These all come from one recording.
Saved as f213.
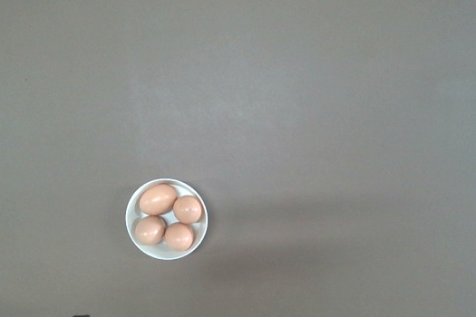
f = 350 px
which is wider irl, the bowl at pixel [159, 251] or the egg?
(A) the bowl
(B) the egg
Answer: A
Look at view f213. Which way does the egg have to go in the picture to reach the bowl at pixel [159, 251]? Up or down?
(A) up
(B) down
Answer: B
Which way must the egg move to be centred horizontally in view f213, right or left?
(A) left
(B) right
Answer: B
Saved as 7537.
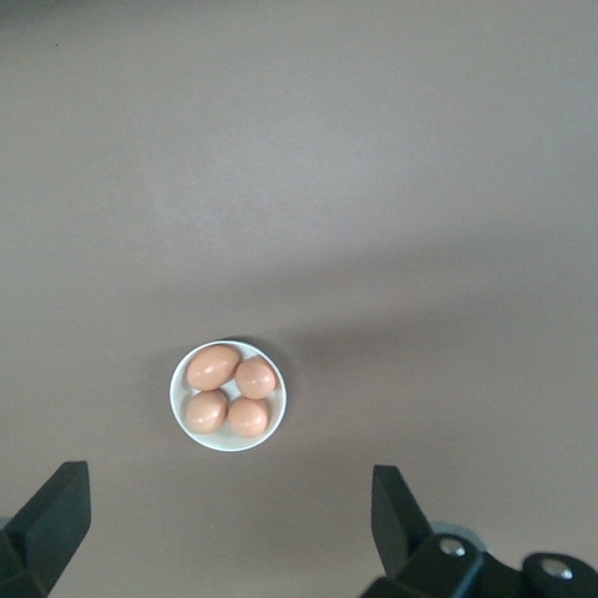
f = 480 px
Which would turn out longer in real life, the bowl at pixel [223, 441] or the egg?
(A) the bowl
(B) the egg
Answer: A
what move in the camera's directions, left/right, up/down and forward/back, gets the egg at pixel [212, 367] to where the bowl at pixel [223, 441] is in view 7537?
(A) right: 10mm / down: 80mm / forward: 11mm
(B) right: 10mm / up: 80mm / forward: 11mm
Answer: A
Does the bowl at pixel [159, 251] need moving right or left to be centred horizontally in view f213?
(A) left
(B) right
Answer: B
